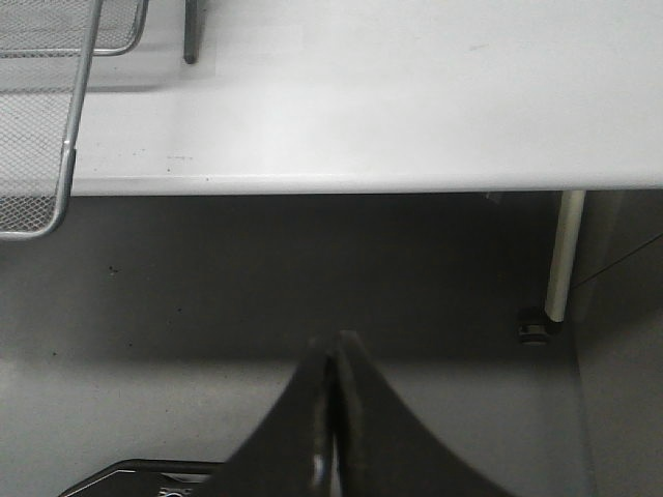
straight-line distance the point at <209, 264> to the table leg at <559, 259> (millimeters) = 725
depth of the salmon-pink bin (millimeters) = Not found.
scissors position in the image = Not in view.
